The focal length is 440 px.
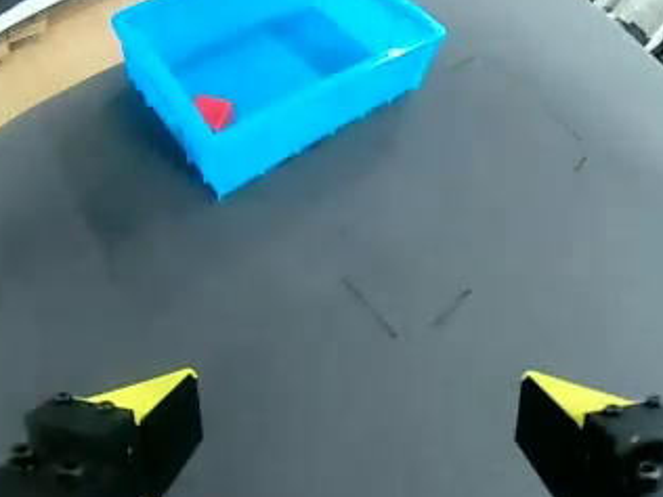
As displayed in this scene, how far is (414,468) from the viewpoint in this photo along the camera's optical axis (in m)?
0.247

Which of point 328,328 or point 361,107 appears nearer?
point 328,328

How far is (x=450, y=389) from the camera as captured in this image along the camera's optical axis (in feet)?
0.895

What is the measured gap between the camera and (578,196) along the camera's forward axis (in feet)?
1.196

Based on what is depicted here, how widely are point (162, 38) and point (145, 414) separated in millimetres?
337

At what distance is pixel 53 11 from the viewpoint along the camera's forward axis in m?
1.339

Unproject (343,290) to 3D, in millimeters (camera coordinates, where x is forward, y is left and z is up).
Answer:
(291, -7, -28)

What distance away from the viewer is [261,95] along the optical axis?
351 millimetres

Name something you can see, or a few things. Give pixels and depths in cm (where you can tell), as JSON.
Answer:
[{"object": "blue box", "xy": [298, 135], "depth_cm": 31.2}, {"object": "red cube", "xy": [215, 114]}]

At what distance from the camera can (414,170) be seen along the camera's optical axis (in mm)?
344

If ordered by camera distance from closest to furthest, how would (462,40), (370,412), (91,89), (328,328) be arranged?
(370,412) < (328,328) < (91,89) < (462,40)

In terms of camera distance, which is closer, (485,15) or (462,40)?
(462,40)

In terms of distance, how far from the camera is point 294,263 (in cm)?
29.5

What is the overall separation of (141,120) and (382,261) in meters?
0.224

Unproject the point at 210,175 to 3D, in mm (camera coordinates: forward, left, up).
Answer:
(278, 79, 47)

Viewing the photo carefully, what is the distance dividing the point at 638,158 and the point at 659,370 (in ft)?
0.821

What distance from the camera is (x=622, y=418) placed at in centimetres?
7.2

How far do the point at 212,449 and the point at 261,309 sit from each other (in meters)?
0.094
